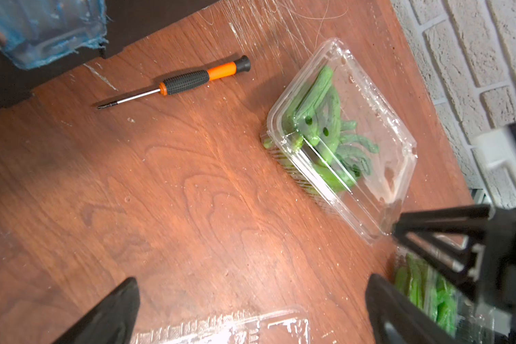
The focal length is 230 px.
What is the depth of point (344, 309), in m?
0.28
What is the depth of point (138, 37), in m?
0.19
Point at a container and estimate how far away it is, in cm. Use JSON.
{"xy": [343, 144], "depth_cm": 26.8}
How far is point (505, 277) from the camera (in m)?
0.17
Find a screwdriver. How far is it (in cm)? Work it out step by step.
Pixel: (176, 85)
Edges: (97, 108), (250, 62)
Size in pixels = √((250 - 97)² + (108 - 62)²) = 160 px
Actual size ≈ 14.4 cm
Depth = focal length × actual size / size in pixels = 230 × 14.4 / 160 = 20.7 cm
